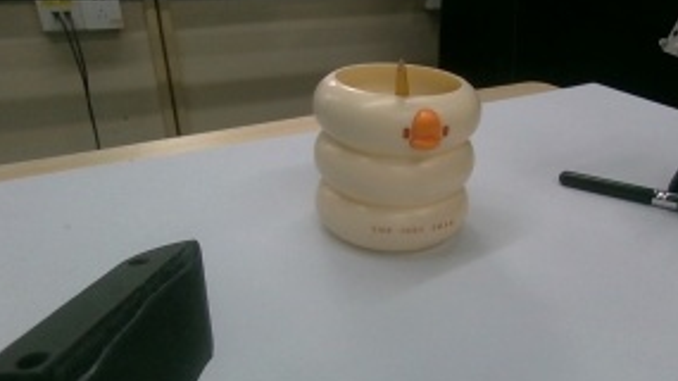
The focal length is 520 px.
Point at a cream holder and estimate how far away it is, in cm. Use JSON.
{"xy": [391, 148], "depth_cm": 28.5}
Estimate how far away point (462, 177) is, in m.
0.32
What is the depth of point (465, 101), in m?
0.30
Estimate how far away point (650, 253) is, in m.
0.34
